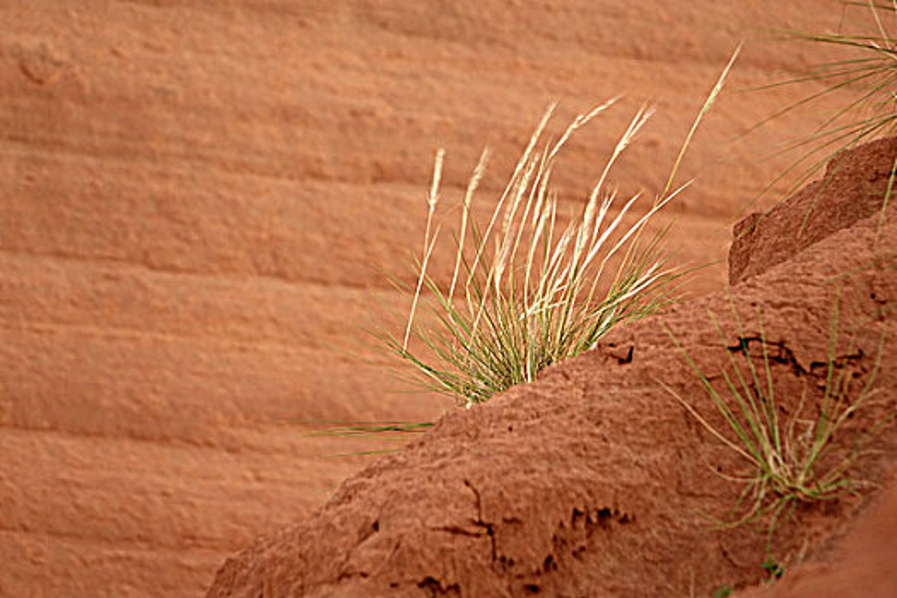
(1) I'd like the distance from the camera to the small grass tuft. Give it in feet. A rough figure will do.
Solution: 6
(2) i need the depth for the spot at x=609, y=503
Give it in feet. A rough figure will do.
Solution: 5
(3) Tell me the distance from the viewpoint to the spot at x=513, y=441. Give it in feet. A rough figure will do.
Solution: 6
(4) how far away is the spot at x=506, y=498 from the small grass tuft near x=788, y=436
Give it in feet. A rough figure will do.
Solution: 1
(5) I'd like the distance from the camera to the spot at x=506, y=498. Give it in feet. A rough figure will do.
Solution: 5
